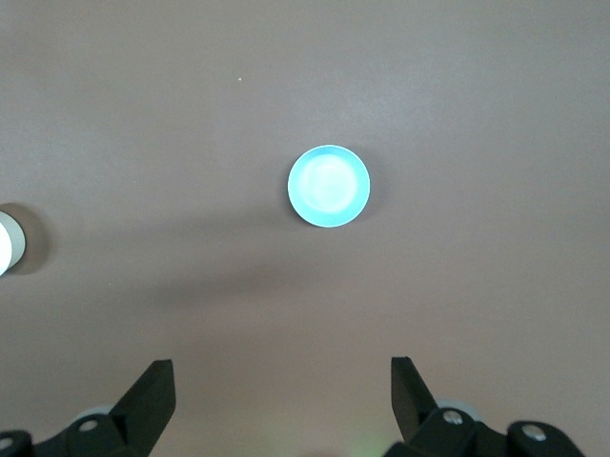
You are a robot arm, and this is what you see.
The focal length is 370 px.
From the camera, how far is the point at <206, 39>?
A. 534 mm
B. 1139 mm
A.
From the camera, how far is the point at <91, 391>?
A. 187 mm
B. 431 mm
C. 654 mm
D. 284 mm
C.
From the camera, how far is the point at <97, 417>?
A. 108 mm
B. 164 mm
A.
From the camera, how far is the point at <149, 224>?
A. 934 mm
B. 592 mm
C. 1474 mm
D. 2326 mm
B.
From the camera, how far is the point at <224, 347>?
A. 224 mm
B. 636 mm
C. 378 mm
B.
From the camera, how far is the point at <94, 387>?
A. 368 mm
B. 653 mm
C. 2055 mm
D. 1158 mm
B.
